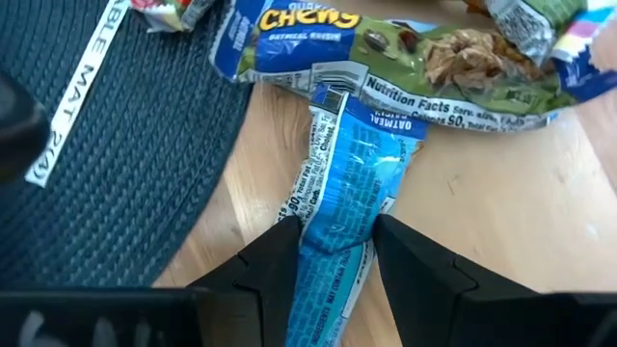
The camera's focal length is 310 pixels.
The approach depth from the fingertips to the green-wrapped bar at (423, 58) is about 0.6 centimetres.
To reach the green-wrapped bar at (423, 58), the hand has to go right.
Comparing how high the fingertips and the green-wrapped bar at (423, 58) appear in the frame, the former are lower.
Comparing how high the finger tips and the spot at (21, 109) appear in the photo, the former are lower.
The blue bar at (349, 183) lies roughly 1.9 centimetres from the fingertips.
